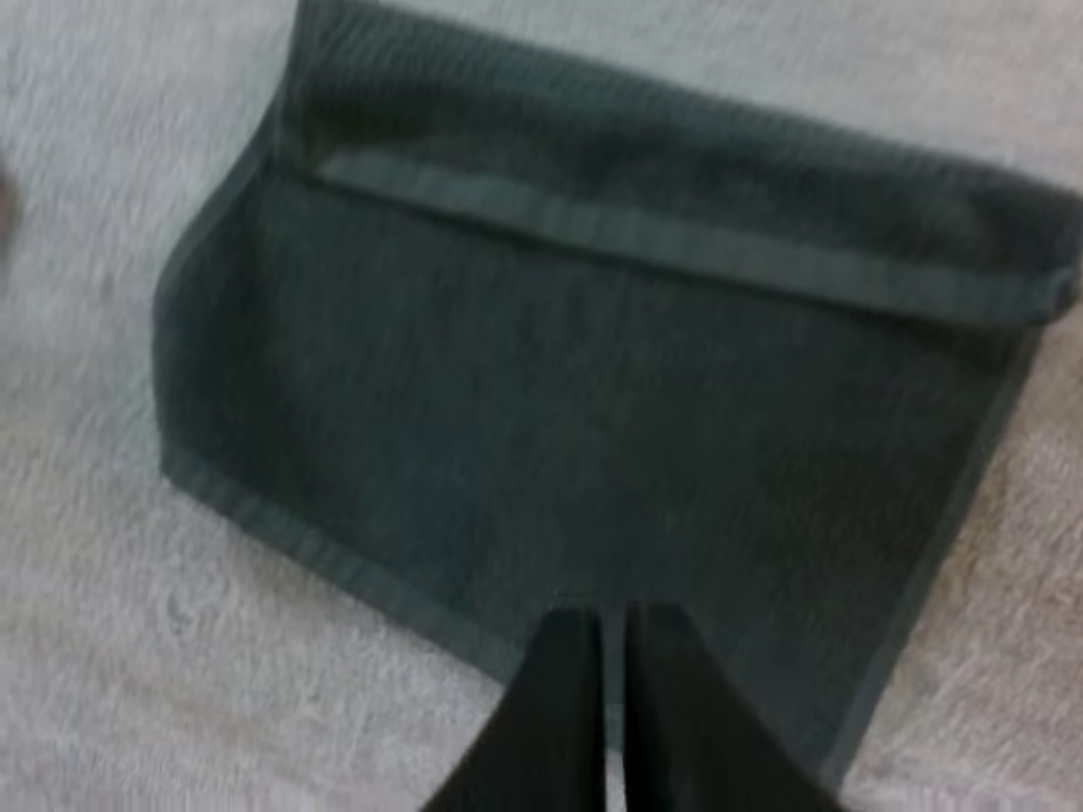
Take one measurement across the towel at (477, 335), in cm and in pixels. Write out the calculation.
True size ≈ 29.5 cm
Edges: (183, 240), (970, 495)
Apparent size = √((970 - 183)² + (495 - 240)²) = 827 px
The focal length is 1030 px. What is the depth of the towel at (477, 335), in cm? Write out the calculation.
Distance = focal length · true size / apparent size = 1030 · 29.5 / 827 = 36.7 cm
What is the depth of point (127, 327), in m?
0.40
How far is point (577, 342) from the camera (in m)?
0.36
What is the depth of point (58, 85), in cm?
41.7
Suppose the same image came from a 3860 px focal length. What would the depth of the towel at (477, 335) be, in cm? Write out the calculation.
Distance = focal length · true size / apparent size = 3860 · 29.5 / 827 = 137.7 cm
